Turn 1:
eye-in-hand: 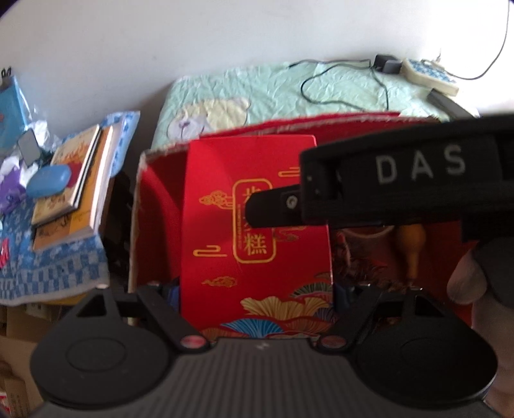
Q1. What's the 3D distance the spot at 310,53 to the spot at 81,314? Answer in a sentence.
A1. They're about 60.9cm apart.

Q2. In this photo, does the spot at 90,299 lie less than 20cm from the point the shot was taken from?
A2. yes

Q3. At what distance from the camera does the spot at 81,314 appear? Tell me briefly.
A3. About 6.4cm.

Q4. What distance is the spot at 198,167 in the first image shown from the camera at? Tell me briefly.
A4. Somewhere near 13.0cm.

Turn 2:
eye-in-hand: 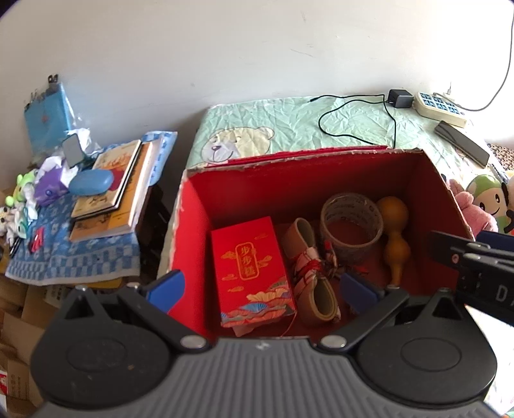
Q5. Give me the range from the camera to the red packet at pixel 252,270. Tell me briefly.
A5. Somewhere near 26.4cm.

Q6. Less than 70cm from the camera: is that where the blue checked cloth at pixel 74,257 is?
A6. yes

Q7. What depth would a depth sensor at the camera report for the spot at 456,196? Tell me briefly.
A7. Somewhere near 24.8cm.

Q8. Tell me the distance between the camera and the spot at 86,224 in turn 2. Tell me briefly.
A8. 40.5cm from the camera.

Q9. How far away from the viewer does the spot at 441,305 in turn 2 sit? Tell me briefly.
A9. Depth: 7.1cm.

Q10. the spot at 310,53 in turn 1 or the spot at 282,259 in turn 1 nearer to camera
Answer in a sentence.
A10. It looks like the spot at 282,259 in turn 1 is nearer.

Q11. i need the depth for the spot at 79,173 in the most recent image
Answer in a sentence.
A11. I'd say 42.2cm.

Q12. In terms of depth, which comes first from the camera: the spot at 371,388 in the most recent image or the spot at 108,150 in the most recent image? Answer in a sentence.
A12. The closer one is the spot at 371,388 in the most recent image.

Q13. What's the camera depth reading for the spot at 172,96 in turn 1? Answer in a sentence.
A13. The depth is 47.8cm.

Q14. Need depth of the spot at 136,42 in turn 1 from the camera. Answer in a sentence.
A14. It's about 37.3cm away.

